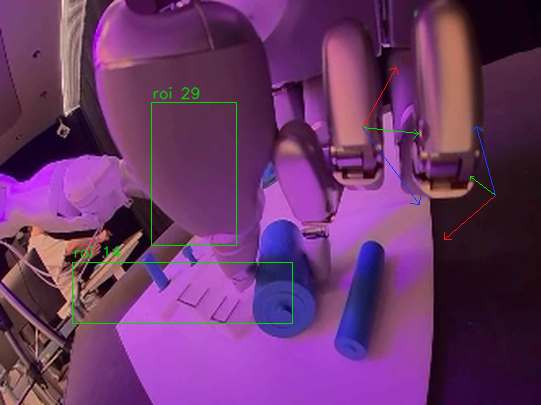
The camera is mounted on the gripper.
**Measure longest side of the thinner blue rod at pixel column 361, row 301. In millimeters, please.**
~50 mm.

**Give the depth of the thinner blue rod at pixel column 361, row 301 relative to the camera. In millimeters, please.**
~87 mm.

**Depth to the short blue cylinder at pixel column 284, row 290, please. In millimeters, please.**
~104 mm.

